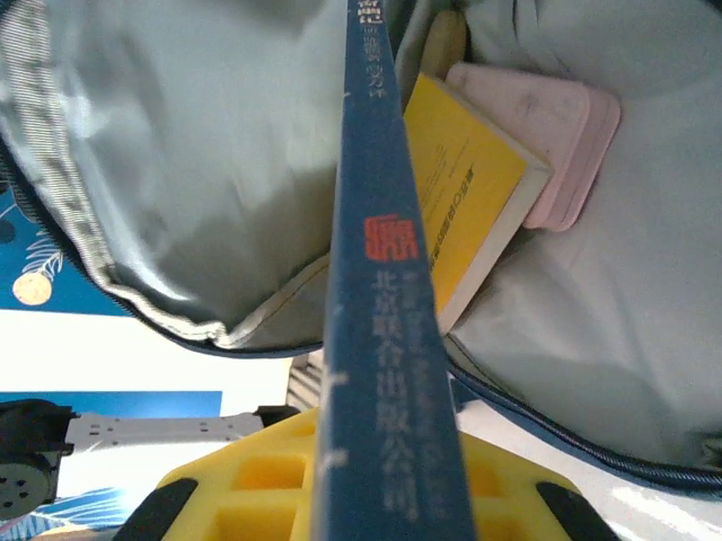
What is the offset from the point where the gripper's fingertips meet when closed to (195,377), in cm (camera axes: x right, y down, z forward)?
(-29.1, 15.6, 69.1)

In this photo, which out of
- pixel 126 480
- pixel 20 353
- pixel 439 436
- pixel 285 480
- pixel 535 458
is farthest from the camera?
pixel 20 353

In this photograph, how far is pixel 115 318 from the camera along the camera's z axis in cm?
71.9

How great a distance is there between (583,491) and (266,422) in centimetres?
33.9

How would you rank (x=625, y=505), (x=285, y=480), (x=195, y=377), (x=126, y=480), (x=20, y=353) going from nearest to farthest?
1. (x=285, y=480)
2. (x=625, y=505)
3. (x=126, y=480)
4. (x=20, y=353)
5. (x=195, y=377)

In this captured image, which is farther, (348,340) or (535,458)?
(535,458)

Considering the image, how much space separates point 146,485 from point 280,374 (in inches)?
16.97

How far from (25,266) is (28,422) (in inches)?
13.41

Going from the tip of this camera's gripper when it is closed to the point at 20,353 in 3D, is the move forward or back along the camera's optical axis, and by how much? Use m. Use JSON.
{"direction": "forward", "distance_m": 0.562}

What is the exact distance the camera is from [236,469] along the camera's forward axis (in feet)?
0.215

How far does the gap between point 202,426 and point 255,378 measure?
1.189 feet

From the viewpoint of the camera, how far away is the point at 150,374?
74.8 centimetres

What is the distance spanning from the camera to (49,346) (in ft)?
2.211

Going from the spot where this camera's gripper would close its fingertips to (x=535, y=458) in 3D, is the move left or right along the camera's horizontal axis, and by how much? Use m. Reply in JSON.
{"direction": "right", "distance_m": 0.137}

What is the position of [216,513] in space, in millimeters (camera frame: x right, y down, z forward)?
(-18, 31, 56)

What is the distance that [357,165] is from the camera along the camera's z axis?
79mm

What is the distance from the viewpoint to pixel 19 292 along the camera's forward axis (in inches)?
25.70

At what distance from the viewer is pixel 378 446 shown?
0.152 feet

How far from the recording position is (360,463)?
0.045m

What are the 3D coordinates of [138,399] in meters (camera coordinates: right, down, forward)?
(-0.371, 0.217, 0.740)

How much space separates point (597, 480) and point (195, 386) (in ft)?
2.184

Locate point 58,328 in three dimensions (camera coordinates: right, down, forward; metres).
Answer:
(-0.465, 0.090, 0.679)

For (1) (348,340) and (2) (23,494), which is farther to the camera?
(2) (23,494)

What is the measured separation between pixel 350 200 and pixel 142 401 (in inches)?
31.38

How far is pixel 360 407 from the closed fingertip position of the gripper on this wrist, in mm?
48

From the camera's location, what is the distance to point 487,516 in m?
0.057
